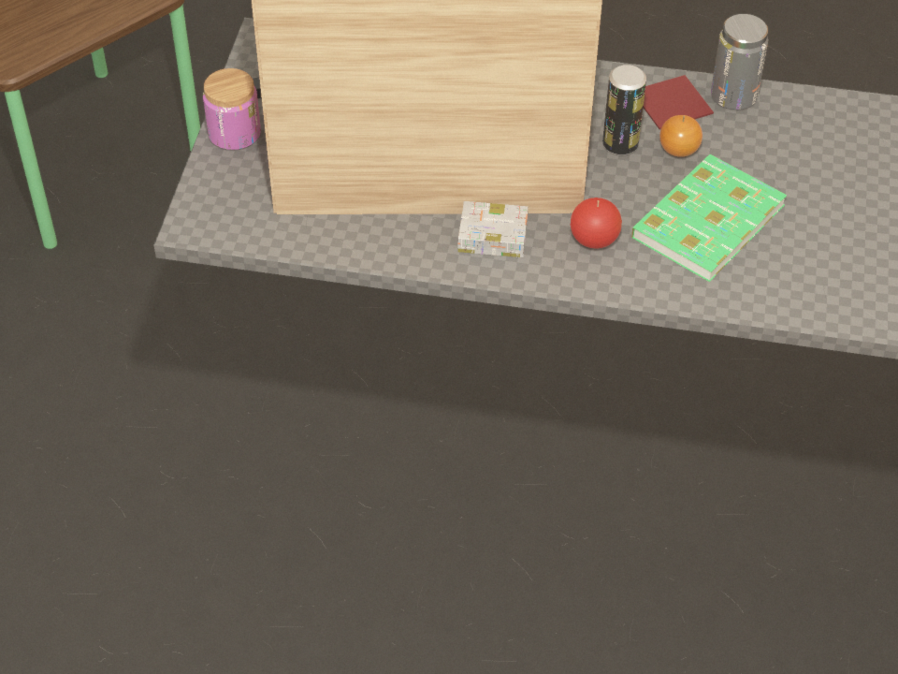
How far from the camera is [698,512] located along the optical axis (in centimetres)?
313.2

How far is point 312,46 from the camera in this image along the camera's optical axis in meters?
2.185

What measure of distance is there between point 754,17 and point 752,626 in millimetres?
1090

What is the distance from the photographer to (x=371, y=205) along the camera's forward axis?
2.407 m

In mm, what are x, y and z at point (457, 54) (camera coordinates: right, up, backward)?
(11, 364, -2198)

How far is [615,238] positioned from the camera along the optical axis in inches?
92.80

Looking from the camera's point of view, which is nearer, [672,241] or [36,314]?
[672,241]

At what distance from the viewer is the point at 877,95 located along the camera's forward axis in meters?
2.588

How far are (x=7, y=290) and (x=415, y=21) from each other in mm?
1604

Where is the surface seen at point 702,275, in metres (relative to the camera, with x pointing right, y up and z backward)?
(0.349, 0.084, -2.346)

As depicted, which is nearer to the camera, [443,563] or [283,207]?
[283,207]

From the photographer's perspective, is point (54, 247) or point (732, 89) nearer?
point (732, 89)

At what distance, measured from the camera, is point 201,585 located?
9.927ft

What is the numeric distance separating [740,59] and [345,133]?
608 millimetres

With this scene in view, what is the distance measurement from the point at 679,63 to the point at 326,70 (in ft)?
6.171

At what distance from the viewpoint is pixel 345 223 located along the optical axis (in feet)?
7.903

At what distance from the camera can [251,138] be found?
2.494 metres

